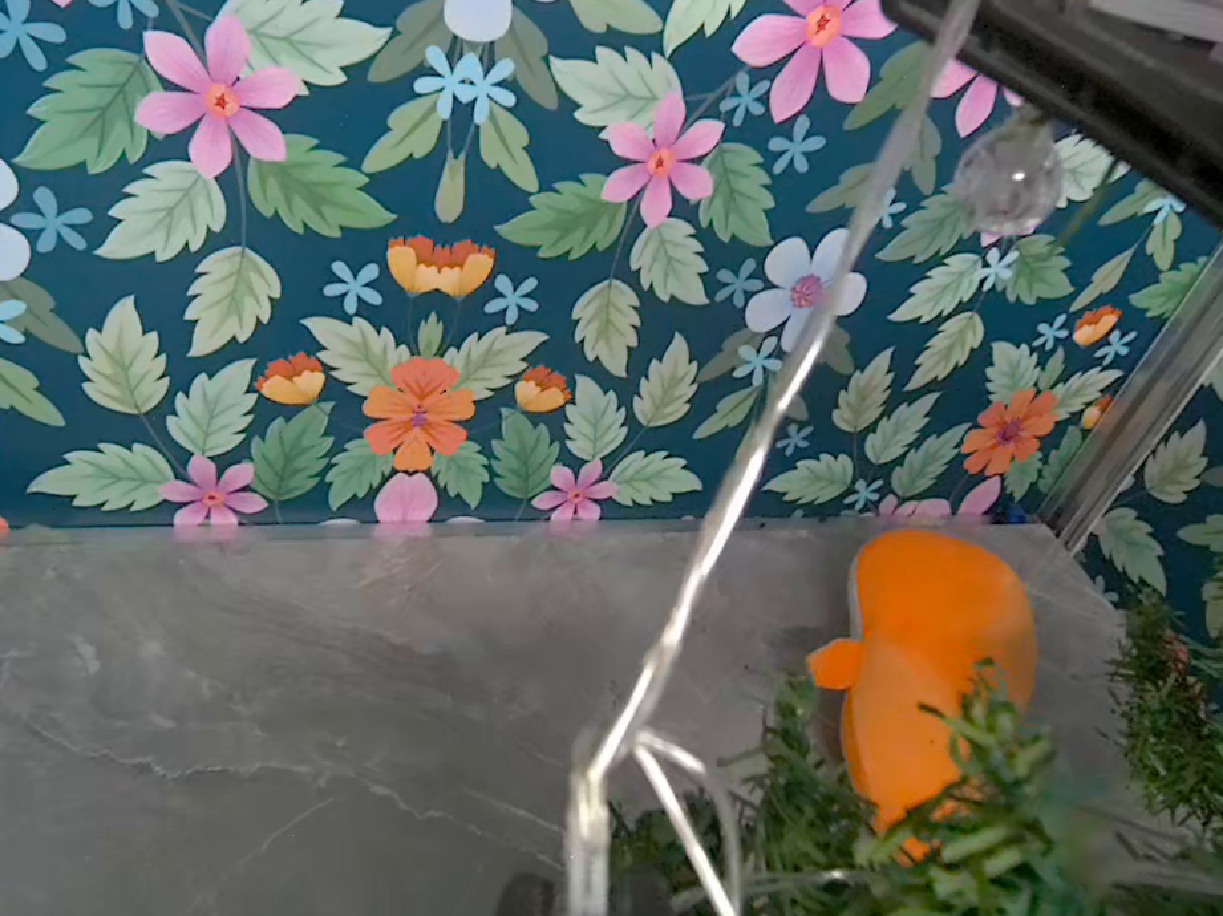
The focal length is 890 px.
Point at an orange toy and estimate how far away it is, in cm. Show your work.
Location: (939, 600)
Edges: (841, 737), (1002, 562)
Size in the image = √((1002 - 841)² + (737 - 562)²) = 238 px
True size ≈ 14.9 cm
Depth = focal length · true size / size in the image = 890 · 14.9 / 238 = 55.7 cm
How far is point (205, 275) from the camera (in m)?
0.48
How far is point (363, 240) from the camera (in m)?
0.49
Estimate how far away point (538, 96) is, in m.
0.47
